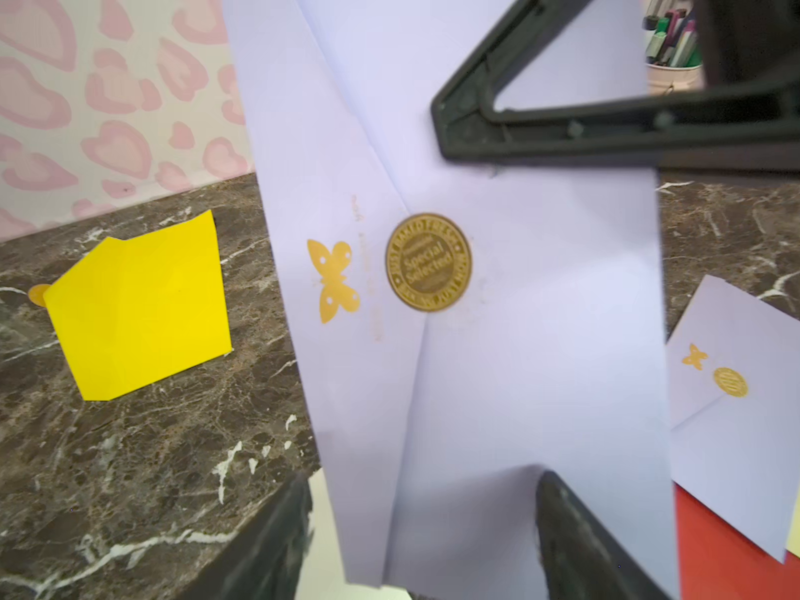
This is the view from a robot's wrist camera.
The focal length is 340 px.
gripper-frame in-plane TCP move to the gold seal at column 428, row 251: Right by 0.2 cm / up by 5.8 cm.
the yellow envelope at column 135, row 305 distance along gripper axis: 26.0 cm.
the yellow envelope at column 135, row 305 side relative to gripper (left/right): Left.
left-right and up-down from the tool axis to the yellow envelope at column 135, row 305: Left by 30.8 cm / down by 8.2 cm.
